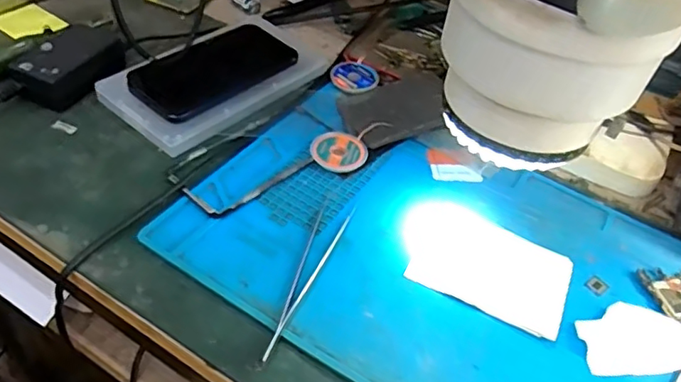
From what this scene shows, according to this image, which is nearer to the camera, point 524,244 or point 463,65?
point 463,65

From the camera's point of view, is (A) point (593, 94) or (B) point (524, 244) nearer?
(A) point (593, 94)

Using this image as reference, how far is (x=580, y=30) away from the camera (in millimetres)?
231

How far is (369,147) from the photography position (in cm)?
46.3

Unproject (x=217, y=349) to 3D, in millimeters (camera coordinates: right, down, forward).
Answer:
(-74, 96, 337)

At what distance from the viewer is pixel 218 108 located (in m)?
0.47

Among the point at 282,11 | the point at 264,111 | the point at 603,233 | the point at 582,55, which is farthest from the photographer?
the point at 282,11

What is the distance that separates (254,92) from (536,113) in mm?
285

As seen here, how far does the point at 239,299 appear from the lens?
0.36 meters

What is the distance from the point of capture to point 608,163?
0.46 m

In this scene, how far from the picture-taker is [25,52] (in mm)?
487

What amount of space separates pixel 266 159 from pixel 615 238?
280mm

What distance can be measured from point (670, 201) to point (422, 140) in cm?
21.7

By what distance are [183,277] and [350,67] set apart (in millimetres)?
267

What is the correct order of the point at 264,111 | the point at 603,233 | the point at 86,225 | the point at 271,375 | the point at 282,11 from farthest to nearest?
the point at 282,11 > the point at 264,111 > the point at 603,233 > the point at 86,225 > the point at 271,375

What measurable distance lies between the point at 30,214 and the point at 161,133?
112 mm

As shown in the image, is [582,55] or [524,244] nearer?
[582,55]

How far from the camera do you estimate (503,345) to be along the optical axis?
0.36 metres

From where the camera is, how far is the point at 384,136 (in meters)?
0.47

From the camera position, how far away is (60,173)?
422 millimetres

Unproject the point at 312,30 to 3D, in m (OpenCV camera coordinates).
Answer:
(-0.030, -0.172, 0.595)

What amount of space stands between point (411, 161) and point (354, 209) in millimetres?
75

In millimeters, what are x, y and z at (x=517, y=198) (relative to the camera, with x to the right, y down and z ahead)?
(144, 6, 452)
